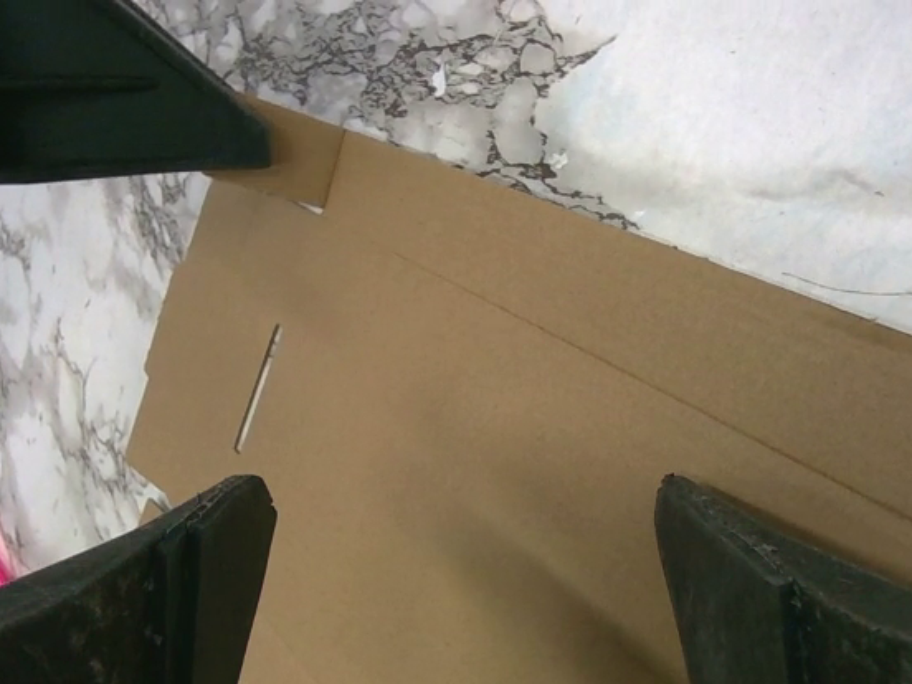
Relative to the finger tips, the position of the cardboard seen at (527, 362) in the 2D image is higher.
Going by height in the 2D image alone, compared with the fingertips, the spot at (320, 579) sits lower.
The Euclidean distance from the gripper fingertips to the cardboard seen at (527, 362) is 45 mm.
